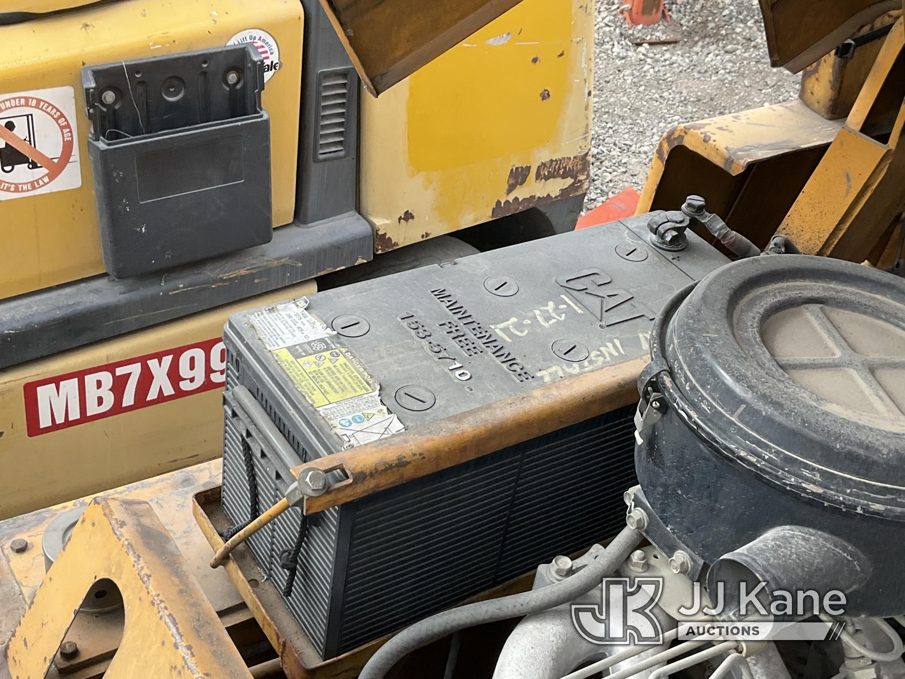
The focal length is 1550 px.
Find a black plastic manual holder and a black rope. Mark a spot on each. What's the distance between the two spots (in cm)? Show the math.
Black plastic manual holder: pixel (179, 156), depth ≈ 211.5 cm
Black rope: pixel (250, 492), depth ≈ 194.1 cm
Gap across the image ≈ 45.6 cm
Depth gap = 211.5 − 194.1 = 17.4 cm
Distance = √(gap across the image² + depth gap²) = √(45.6² + 17.4²) = 48.8 cm
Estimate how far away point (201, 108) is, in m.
2.13
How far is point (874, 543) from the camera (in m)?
1.56
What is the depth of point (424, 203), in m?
2.47
